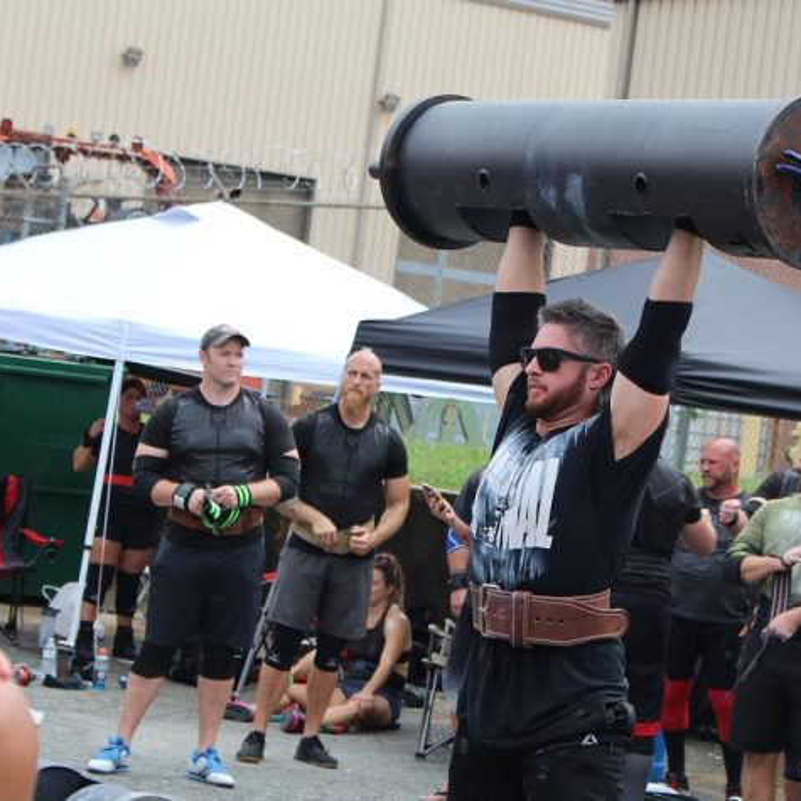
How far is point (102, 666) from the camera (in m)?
10.766
